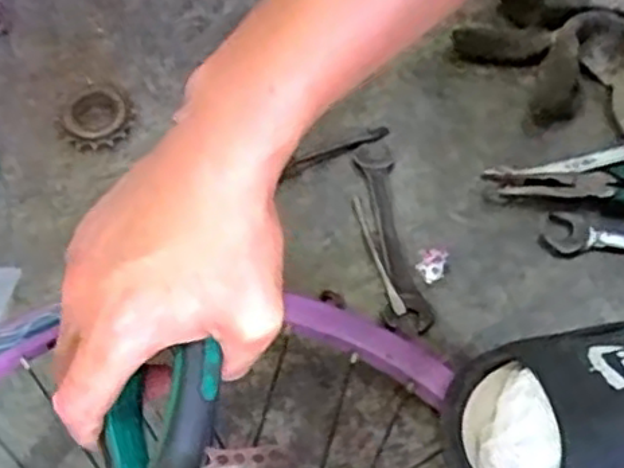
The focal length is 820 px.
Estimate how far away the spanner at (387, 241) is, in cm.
59.5
